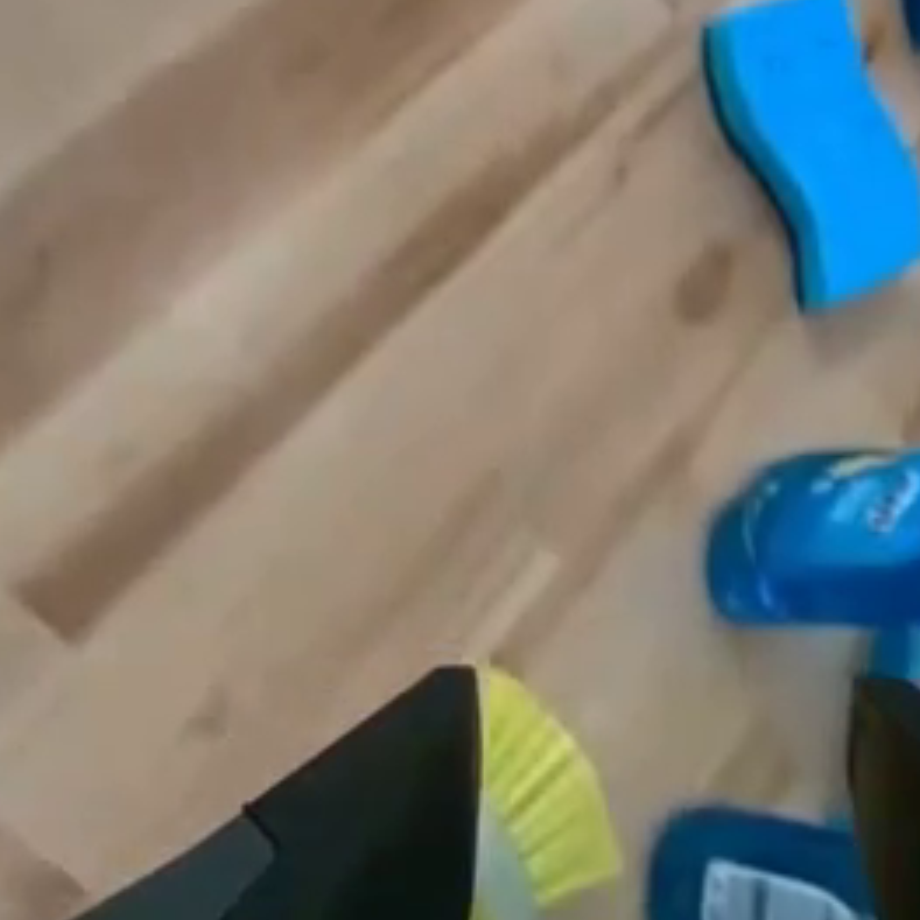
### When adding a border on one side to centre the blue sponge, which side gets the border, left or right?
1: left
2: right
2

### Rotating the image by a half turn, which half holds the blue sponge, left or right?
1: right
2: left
2

